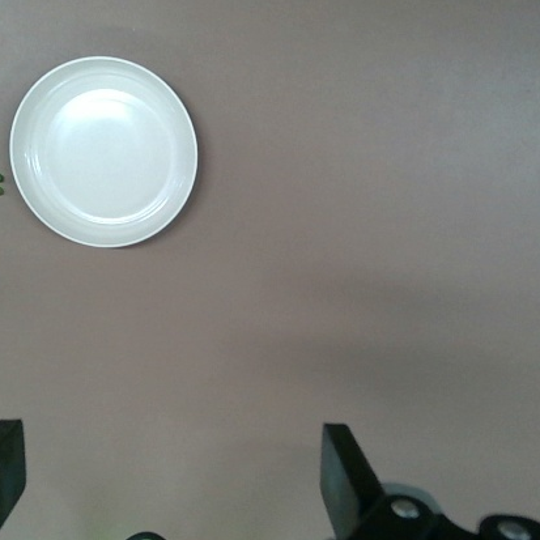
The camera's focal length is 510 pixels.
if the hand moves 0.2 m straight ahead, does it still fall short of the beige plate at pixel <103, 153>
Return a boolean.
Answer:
True
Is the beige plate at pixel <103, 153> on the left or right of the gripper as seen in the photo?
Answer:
Left
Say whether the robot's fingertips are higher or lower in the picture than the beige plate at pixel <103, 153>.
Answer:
Lower
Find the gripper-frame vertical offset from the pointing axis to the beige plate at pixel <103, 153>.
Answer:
0.120 m up
